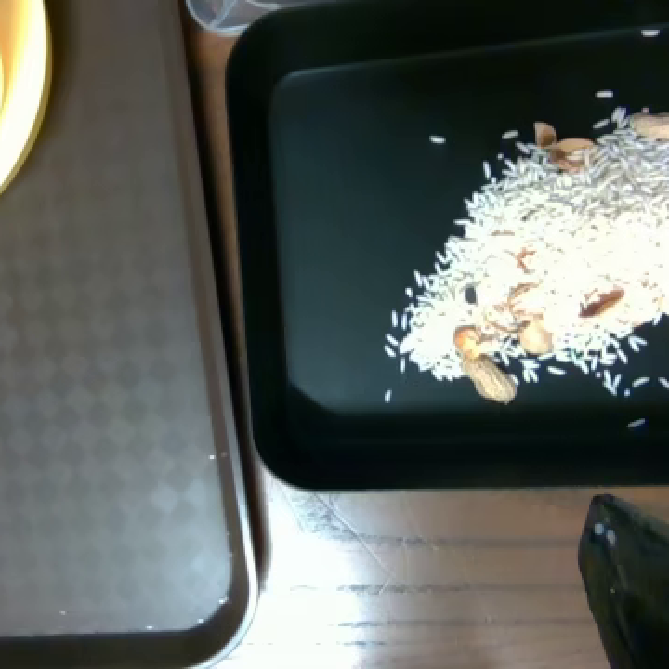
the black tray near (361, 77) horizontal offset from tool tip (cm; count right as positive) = 4
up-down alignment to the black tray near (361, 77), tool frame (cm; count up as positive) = 6
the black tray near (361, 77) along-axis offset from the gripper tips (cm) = 21
